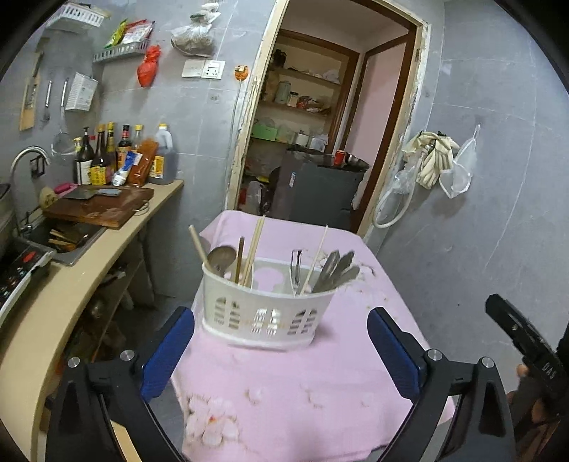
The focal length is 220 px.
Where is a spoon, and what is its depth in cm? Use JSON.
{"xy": [221, 258], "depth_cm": 28.2}
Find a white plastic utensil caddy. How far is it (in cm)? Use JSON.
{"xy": [266, 313], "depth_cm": 27.9}
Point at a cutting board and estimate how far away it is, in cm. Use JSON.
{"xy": [99, 206], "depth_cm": 48.4}
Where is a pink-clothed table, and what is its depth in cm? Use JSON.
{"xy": [320, 391], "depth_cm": 24.8}
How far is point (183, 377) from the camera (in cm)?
24.5
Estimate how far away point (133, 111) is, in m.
0.655
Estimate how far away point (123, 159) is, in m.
0.705
